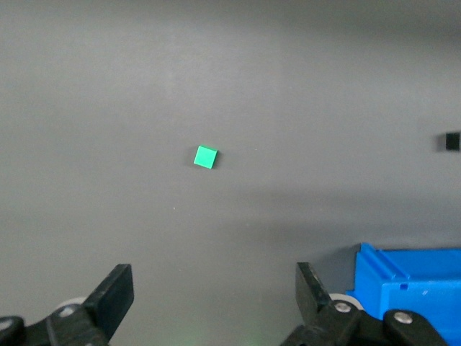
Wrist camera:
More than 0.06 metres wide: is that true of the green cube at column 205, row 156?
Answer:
No.
